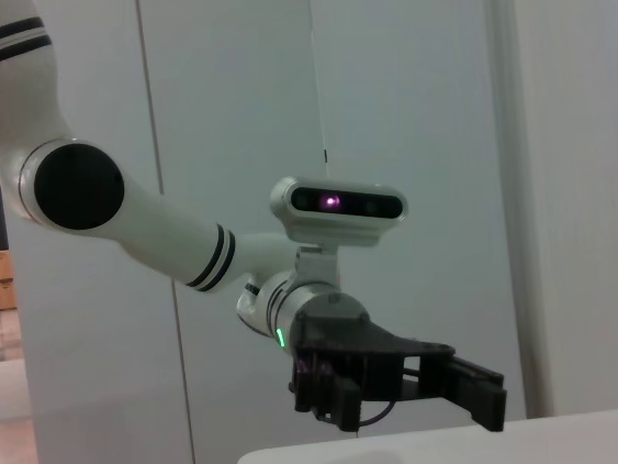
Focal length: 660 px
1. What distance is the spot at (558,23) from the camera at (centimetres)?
It's about 109.3 cm away.
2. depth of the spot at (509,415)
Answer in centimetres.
Maybe 135.4 cm.
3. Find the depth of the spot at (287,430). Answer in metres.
It's roughly 1.407 m from the lens.
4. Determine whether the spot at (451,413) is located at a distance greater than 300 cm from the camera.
Nope.
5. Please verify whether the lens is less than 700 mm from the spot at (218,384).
Nope.
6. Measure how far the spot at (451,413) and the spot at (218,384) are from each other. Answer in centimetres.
I get 48.4 cm.
